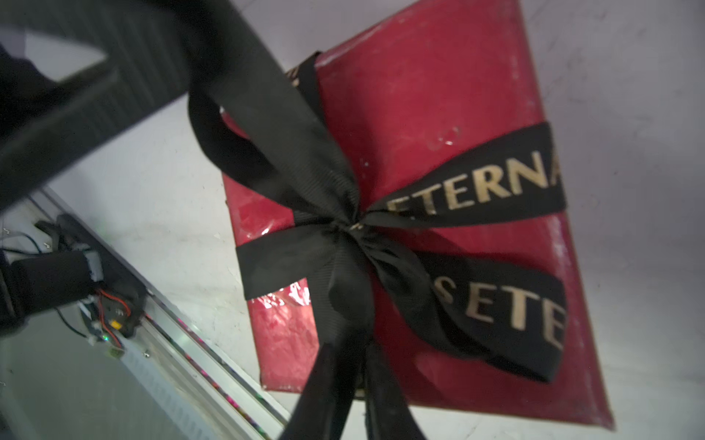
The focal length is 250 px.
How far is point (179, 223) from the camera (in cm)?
25.6
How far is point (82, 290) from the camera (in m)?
0.289
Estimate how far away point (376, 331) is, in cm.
9.5
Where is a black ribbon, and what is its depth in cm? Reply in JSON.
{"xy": [493, 314], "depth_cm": 6.9}
